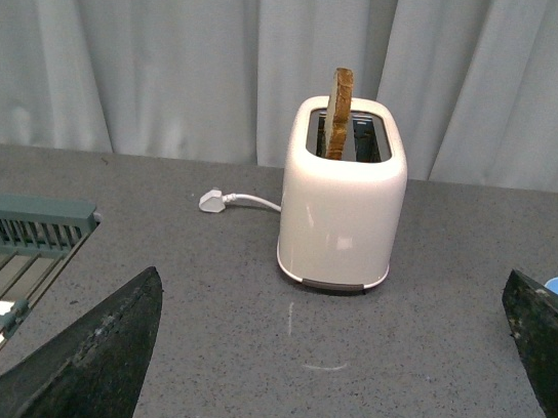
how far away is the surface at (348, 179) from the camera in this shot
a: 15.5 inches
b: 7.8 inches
a

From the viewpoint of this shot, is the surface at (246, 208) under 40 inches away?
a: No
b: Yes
b

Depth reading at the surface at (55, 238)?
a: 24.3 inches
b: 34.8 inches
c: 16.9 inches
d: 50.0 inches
a

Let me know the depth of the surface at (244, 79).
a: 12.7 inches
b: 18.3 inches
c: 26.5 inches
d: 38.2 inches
c

